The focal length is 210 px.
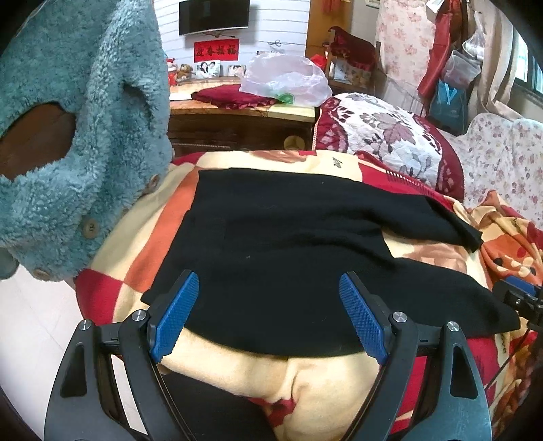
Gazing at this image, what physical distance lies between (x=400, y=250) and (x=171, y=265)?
12.65 inches

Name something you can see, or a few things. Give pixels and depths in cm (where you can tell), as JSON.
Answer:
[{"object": "wooden cabinet", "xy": [238, 126], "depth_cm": 73.7}, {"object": "floral quilt", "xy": [384, 129], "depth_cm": 48.4}, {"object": "teal fleece jacket", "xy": [85, 136]}, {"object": "plastic bag", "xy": [285, 78], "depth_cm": 66.7}]

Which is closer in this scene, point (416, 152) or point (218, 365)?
point (218, 365)

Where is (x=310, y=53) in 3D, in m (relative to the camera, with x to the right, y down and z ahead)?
(0.373, -1.487, 1.377)

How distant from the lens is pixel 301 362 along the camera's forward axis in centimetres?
15.4

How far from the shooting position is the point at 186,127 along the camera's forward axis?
77.5cm

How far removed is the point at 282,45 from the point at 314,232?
1.99 metres

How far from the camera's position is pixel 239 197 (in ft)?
0.97

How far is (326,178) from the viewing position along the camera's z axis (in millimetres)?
331

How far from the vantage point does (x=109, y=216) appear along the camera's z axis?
0.729 feet

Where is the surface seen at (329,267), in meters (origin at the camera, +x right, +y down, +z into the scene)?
(0.067, 0.051, 0.220)

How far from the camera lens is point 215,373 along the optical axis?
15.2cm

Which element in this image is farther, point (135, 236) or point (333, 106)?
point (333, 106)

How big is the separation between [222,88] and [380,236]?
0.94 metres

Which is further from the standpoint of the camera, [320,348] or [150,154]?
[150,154]

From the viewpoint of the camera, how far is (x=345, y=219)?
0.859 ft

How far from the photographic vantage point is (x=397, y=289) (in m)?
0.21

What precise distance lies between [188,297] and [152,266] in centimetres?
16.3
